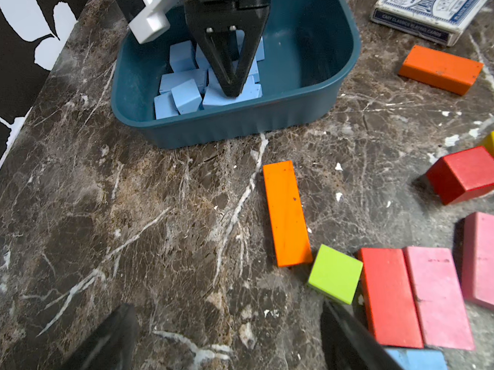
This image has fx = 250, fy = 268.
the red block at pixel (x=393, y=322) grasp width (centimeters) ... 3
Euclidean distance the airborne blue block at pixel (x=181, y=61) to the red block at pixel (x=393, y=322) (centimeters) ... 32
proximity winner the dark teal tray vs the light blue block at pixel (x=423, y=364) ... light blue block
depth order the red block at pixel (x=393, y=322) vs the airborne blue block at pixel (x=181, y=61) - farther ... airborne blue block
